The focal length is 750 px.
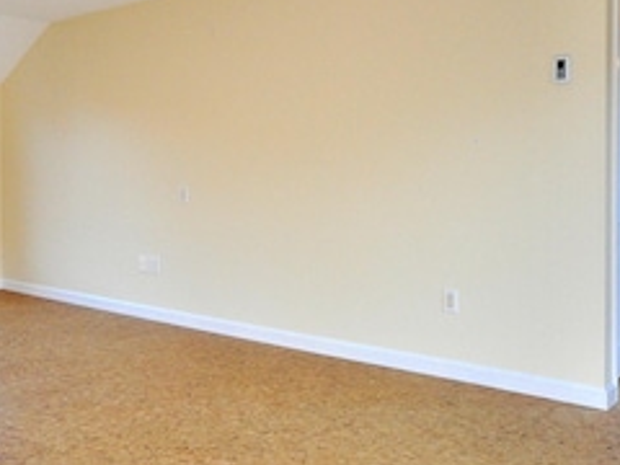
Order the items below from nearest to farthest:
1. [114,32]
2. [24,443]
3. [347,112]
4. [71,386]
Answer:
[24,443] < [71,386] < [347,112] < [114,32]

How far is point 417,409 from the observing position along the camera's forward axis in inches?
148

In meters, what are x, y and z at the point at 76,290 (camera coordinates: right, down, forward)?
(-1.96, 0.49, 6.09)

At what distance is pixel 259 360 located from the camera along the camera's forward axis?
452 cm

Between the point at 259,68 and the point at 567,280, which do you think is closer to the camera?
the point at 567,280

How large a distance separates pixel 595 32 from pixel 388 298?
67.1 inches

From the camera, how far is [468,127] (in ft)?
13.6

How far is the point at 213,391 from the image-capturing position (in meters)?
3.86

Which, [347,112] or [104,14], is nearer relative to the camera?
[347,112]

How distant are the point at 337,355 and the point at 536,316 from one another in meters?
1.16

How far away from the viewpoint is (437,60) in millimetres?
4206

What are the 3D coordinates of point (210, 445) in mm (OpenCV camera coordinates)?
(-422, 859, 3120)

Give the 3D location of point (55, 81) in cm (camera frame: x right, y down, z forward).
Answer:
(-217, -129, 607)

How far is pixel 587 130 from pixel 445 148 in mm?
687

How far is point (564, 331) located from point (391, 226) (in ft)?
3.28

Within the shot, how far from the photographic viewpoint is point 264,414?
11.6 ft

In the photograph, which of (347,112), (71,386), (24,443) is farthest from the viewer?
(347,112)

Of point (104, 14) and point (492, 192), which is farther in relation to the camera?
point (104, 14)

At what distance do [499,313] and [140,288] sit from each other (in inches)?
106

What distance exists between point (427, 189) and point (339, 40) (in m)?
1.03

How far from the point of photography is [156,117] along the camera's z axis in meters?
5.45

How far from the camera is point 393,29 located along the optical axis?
432 centimetres

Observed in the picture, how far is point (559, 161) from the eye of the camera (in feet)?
12.8
